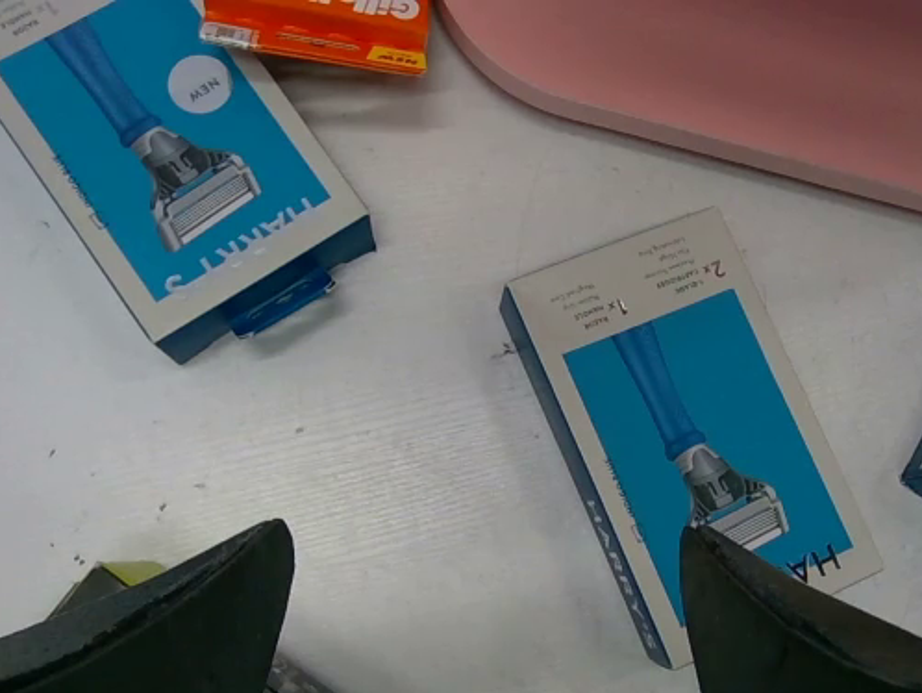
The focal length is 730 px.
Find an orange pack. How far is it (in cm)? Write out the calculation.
Position in the image: (378, 36)
Endpoints: (202, 37), (426, 37)
Apparent size = 426 - 202 = 224 px
True size ≈ 9.7 cm
Depth = focal length * true size / apparent size = 730 * 9.7 / 224 = 31.6 cm
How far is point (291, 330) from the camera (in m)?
0.352
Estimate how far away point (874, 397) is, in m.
0.379
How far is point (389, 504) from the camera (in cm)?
34.6
